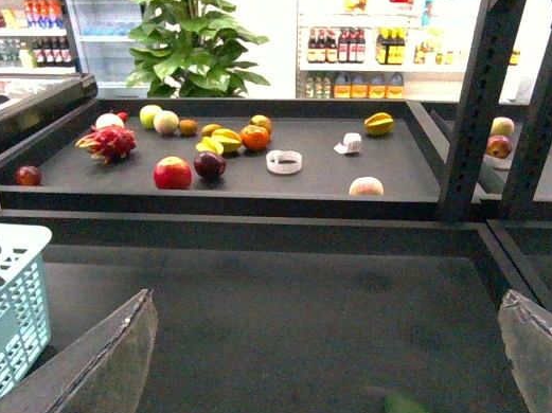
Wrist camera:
Between the spot at (56, 171) and the spot at (153, 193), the object deeper in the scene is the spot at (56, 171).
The camera depth at the spot at (27, 356) is 23 in.
Of the two, the spot at (88, 274) and the spot at (154, 157), the one nearest the camera is the spot at (88, 274).
The z-distance from the camera to the spot at (183, 347) is 25 in.
The actual distance between the spot at (183, 347) and the spot at (88, 274) is close to 11 in.
